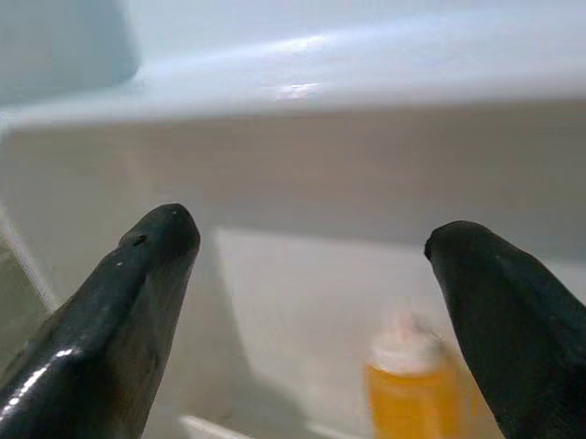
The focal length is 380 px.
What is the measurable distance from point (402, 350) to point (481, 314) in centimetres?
10.3

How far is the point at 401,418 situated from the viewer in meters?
0.172

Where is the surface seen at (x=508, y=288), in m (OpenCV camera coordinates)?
(0.040, 0.013, 0.068)

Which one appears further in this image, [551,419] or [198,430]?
[198,430]

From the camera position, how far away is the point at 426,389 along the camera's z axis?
6.53 inches

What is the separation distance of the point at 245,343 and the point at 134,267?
8.62 inches

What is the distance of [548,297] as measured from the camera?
0.206 feet

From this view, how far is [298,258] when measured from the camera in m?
0.199

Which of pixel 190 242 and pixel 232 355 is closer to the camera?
pixel 190 242

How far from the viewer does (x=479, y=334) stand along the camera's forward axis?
0.079 meters

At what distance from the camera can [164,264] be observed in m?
0.073

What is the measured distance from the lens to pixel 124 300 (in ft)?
0.201

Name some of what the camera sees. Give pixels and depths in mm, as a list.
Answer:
- bottle [408, 380]: 168 mm

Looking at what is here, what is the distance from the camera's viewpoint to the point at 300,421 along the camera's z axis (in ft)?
0.893

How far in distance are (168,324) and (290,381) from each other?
208 mm

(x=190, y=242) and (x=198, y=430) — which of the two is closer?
(x=190, y=242)

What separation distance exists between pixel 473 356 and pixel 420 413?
107mm

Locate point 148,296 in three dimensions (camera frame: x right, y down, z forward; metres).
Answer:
(-0.026, 0.014, 0.066)
